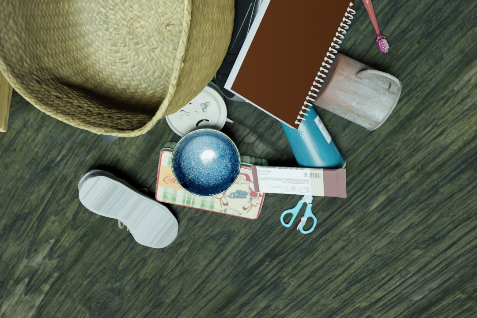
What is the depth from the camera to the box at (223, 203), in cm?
76.4
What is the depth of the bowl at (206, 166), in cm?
68.9
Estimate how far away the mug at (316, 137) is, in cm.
69.5
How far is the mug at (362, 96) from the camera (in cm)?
62.5
